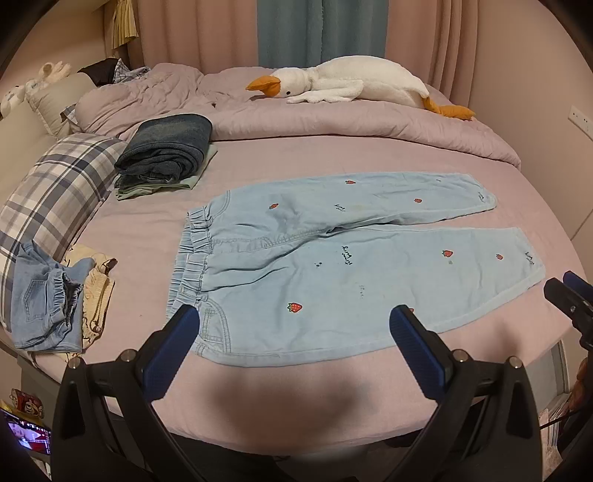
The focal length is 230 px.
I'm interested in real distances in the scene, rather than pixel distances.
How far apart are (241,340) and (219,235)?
9.7cm

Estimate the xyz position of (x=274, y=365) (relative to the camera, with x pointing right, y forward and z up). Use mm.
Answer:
(-14, 122, -74)

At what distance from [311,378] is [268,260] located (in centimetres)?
9.4

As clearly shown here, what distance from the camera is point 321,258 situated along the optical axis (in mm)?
177

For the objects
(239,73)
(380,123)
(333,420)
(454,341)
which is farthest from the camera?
(239,73)

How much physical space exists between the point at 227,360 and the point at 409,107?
486 mm

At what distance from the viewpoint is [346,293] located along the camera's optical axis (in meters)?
0.156

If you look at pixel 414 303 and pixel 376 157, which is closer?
pixel 414 303

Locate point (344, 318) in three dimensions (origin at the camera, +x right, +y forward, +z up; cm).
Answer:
(3.2, 14.3, -5.0)

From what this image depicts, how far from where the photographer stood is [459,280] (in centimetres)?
15.7

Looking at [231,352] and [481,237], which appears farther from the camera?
[481,237]

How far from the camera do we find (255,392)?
111 mm

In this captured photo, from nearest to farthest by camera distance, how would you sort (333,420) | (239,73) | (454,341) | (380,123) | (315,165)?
(333,420) → (454,341) → (315,165) → (380,123) → (239,73)

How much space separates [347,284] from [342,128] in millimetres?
307

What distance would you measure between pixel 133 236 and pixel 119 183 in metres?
0.149

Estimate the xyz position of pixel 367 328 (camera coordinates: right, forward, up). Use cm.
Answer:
(4.6, 13.7, -5.6)

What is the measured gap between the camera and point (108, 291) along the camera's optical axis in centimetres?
15.0

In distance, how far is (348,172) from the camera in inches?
10.54

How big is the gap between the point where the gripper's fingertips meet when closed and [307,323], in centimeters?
2.2

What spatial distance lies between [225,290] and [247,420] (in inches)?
3.61

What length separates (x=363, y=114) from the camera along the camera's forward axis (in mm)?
348

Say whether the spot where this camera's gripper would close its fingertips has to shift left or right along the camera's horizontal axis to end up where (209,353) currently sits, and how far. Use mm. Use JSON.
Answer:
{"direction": "left", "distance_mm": 55}

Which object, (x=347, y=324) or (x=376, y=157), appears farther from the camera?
(x=376, y=157)

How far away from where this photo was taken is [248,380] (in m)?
0.115

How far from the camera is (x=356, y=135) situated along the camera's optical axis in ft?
1.175

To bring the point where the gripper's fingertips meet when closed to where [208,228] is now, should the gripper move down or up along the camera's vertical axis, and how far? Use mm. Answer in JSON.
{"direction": "up", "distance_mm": 48}

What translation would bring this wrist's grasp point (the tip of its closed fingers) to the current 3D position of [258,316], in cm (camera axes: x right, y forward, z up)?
(-2.5, 1.4, -1.5)
